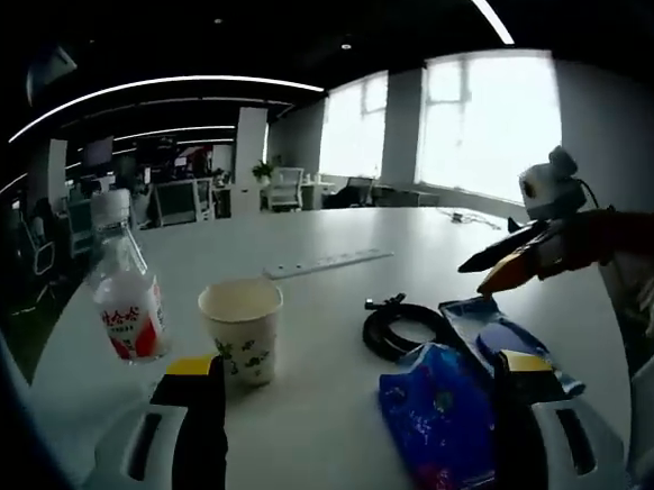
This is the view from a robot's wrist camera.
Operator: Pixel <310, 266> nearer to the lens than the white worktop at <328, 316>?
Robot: nope
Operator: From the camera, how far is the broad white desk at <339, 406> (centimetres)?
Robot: That's 16.6 centimetres.
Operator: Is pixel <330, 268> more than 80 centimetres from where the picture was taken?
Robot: nope
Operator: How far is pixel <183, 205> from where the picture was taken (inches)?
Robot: Somewhere near 72.8 inches.
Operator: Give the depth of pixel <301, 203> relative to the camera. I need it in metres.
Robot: I'd say 3.400 metres.
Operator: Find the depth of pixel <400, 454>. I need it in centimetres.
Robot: The camera is 11.5 centimetres from pixel <400, 454>.
